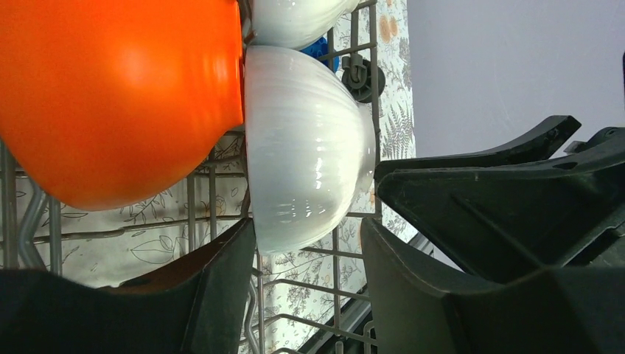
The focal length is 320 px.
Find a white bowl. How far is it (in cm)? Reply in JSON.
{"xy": [309, 127], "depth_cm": 13.9}
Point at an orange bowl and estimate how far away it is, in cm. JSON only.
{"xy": [120, 68], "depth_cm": 8.4}
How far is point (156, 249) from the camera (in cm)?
18.5
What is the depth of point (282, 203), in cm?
14.0
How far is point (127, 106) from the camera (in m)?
0.088
